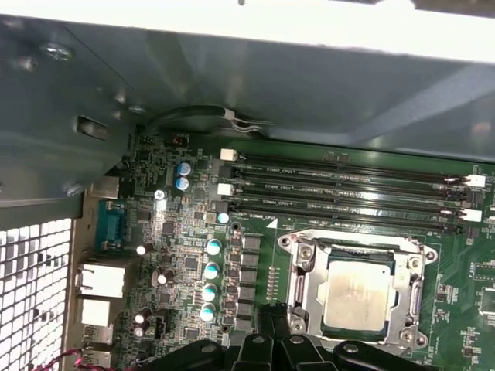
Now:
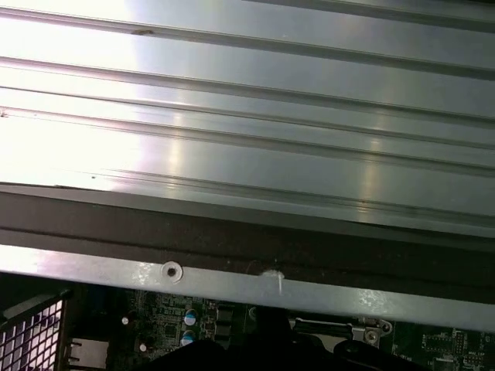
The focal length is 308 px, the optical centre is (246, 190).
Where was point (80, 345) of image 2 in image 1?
[93, 272]
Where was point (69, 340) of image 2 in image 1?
[80, 267]
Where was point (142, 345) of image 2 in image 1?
[161, 277]
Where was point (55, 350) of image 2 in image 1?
[65, 274]
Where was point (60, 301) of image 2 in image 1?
[68, 219]
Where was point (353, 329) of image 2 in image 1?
[395, 256]
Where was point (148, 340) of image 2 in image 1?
[167, 273]
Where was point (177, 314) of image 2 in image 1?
[198, 245]
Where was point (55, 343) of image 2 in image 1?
[65, 266]
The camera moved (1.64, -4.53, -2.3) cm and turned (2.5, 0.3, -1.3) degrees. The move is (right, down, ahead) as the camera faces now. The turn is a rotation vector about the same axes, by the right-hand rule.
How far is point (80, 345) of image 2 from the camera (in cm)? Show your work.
Same point in image 1: (93, 272)
Lens distortion: small
Without the rotation = (93, 272) rotated by (-2.5, -0.3, 1.3) degrees = (87, 283)
Parallax in y = 283 − 345 = -62 px
Pixels from centre = 283 − 190 = 93 px
Depth = (focal length × move down − pixels from centre × move ahead) / parallax = (308 × (-4.53) − 93 × (-2.3)) / (-62) = (-1395.24 − (-213.9)) / (-62) = -1181.34 / (-62) = 19.1 cm
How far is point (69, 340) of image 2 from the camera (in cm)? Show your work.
Same point in image 1: (80, 267)
Lens distortion: small
Without the rotation = (80, 267) rotated by (-2.5, -0.3, 1.3) degrees = (74, 278)
Parallax in y = 278 − 340 = -62 px
Pixels from centre = 278 − 190 = 88 px
Depth = (focal length × move down − pixels from centre × move ahead) / parallax = (308 × (-4.53) − 88 × (-2.3)) / (-62) = (-1395.24 − (-202.4)) / (-62) = -1192.84 / (-62) = 19.2 cm
